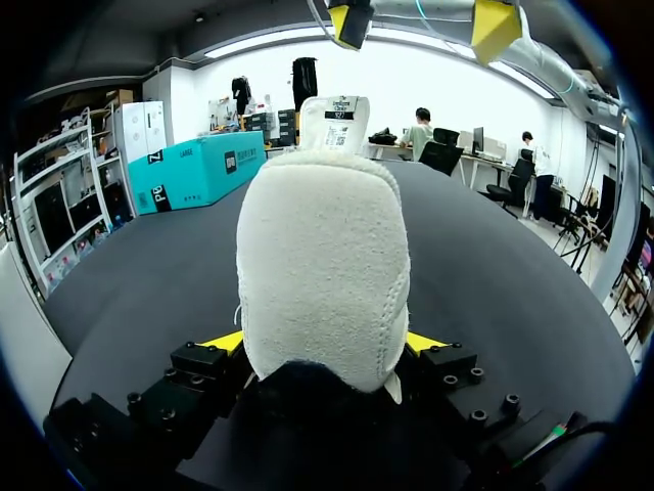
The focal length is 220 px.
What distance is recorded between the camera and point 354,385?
0.064m

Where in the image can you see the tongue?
(337, 123)

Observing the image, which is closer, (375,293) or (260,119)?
(375,293)

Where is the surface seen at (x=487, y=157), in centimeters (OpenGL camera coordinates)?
(264.1, 151.9, -250.8)

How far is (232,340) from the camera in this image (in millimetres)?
90

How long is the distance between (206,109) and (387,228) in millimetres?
4020

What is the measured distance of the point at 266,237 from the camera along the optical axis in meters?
0.063

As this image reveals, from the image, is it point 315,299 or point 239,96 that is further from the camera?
point 239,96

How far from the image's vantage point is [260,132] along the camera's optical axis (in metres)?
0.659

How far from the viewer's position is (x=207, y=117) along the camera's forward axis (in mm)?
2709

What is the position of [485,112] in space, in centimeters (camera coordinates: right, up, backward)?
(262.8, 226.5, -221.6)

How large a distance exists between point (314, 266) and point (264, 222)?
0.020m

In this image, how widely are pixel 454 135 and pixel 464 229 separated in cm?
191.8

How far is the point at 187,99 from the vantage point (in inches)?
91.92

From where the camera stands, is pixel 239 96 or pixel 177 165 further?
pixel 239 96

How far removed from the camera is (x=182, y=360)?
0.200 feet

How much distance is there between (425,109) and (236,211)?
2.592 meters

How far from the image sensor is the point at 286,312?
0.064m
